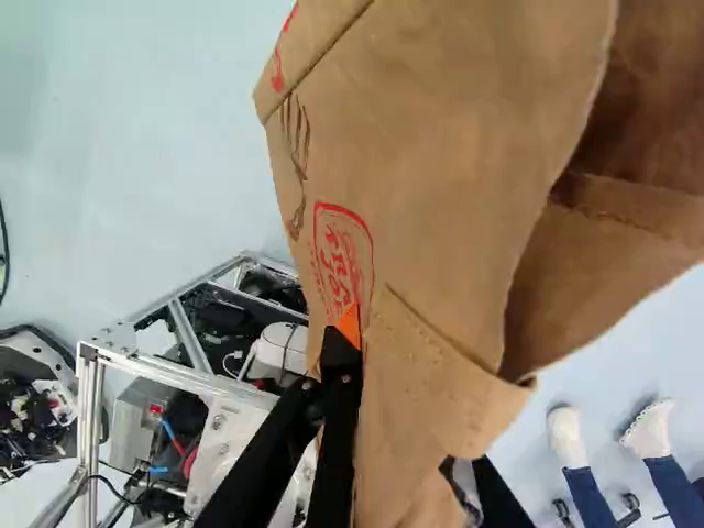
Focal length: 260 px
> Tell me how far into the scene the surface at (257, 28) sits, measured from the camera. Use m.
about 0.644 metres
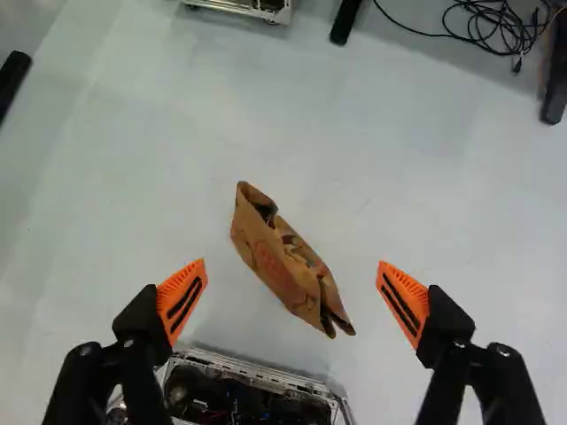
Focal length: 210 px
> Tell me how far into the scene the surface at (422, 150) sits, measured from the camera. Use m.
about 0.746 metres
